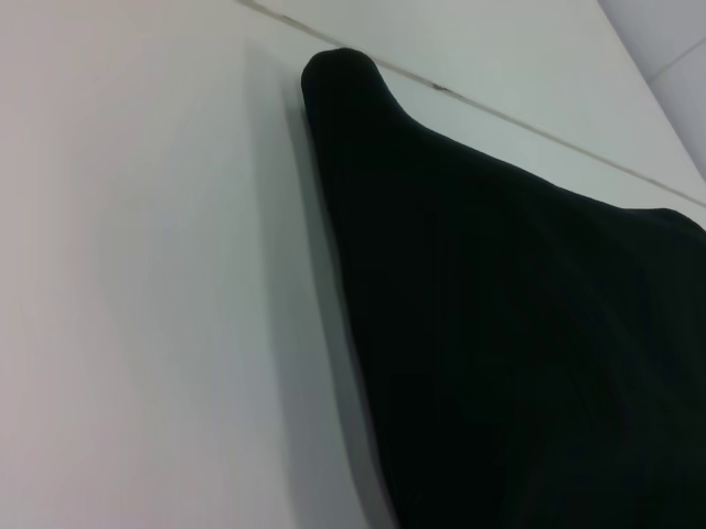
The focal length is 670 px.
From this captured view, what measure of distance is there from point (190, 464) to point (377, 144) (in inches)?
6.18

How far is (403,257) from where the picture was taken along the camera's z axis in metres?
0.253

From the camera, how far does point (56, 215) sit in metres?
0.177

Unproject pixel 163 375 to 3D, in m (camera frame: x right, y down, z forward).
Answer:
(-0.047, 0.027, 0.173)

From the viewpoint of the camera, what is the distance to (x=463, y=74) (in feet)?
1.371

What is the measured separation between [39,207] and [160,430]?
2.58 inches

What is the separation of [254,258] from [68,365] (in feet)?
0.240

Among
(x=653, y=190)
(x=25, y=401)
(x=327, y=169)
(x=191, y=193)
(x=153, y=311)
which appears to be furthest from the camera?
(x=653, y=190)

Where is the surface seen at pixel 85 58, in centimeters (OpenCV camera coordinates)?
(-8.1, -6.6, 21.3)

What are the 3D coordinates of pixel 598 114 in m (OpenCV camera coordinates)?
(0.214, -0.131, 0.575)

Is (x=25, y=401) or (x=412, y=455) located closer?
(x=25, y=401)

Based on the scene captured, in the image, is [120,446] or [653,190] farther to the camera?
[653,190]

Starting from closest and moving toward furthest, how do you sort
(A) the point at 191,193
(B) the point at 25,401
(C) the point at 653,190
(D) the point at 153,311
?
(B) the point at 25,401, (D) the point at 153,311, (A) the point at 191,193, (C) the point at 653,190

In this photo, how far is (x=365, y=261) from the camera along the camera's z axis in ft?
0.815

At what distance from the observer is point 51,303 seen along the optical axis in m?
0.163

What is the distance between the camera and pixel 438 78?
389 millimetres

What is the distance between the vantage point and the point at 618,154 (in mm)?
554

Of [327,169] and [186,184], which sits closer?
[186,184]

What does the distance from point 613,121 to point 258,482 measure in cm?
52.6

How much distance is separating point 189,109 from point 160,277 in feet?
0.237

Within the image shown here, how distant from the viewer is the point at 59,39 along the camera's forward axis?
0.210m

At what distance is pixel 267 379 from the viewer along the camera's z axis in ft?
0.640

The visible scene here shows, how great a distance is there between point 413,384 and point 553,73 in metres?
0.400
